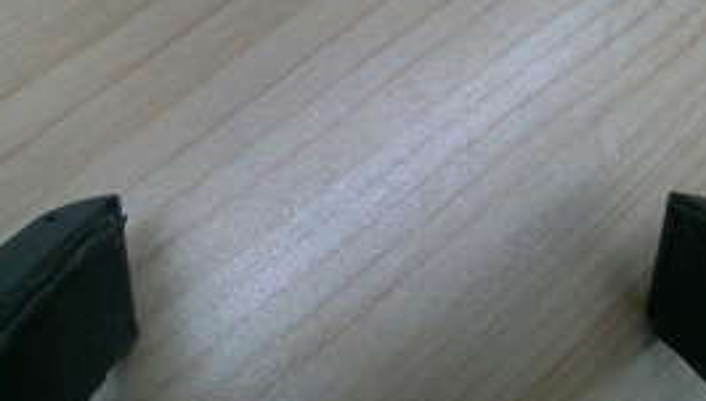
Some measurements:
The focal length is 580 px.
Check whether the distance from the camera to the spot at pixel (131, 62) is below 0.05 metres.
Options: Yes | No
No
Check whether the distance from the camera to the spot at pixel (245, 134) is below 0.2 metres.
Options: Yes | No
Yes
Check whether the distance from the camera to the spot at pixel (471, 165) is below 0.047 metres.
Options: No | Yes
No
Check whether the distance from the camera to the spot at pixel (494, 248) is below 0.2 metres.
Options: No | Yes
Yes
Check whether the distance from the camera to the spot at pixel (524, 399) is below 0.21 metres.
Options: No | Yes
Yes
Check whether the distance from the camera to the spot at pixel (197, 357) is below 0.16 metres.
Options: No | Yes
Yes
